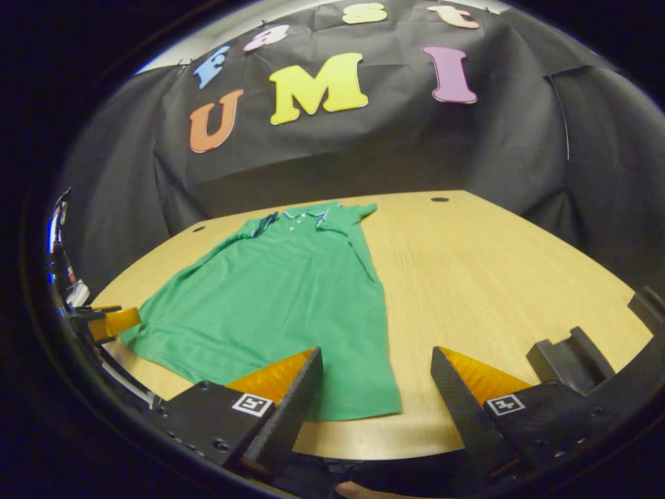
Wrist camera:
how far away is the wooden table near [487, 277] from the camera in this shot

9 inches or so.

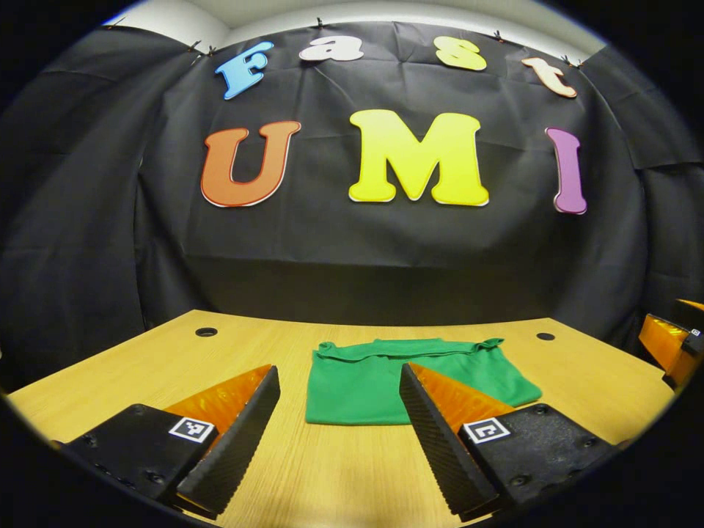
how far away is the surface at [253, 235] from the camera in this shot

21 inches or so.

